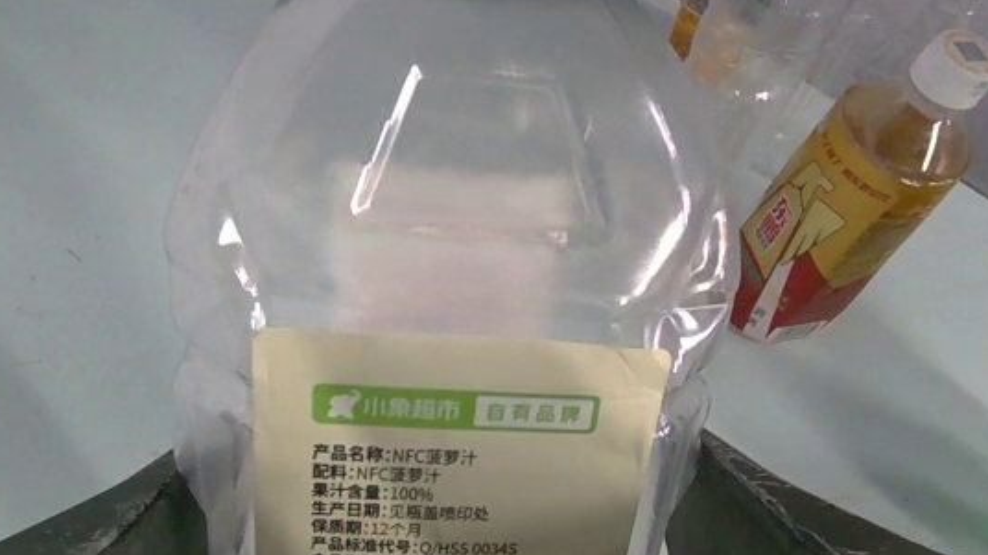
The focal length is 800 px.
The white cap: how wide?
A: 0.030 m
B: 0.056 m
A

